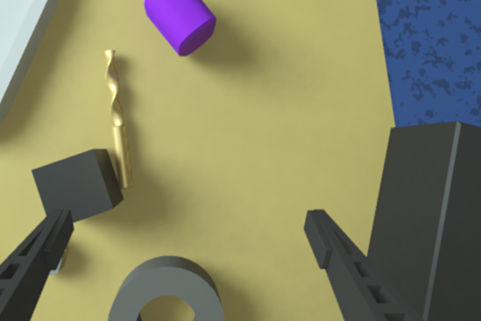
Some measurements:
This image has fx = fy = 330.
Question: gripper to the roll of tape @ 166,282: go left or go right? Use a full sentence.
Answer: Aligning the TCP with the roll of tape @ 166,282 requires a shift to the left.

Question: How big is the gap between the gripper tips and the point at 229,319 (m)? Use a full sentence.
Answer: From the fingertips, the distance to the point at 229,319 comes to 0.111 meters.

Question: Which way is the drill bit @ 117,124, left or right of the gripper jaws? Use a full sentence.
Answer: From the hand's current position, the drill bit @ 117,124 is to the left.

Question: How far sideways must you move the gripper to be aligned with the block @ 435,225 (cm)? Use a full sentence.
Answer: Relative to the jaws, the side-to-side position of the block @ 435,225 is 11.3 centimeters right.

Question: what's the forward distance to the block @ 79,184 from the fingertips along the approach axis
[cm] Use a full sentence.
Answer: The gripper's remaining advance to be level with the block @ 79,184 is 4.3 centimeters.

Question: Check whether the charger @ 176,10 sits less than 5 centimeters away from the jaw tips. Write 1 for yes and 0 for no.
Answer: 0

